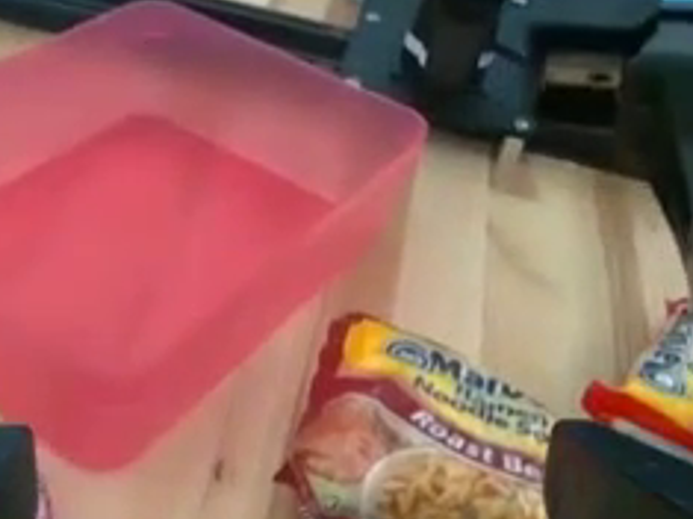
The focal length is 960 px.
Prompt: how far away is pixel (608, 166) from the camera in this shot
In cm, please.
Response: 64.0 centimetres.

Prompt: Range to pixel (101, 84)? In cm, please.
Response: 53.2 centimetres.

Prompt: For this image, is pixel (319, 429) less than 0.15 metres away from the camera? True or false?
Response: False.

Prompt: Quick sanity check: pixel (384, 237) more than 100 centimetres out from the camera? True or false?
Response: False.

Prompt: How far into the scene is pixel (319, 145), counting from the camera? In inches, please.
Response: 21.0 inches.

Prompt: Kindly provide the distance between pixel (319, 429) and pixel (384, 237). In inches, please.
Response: 7.6 inches.

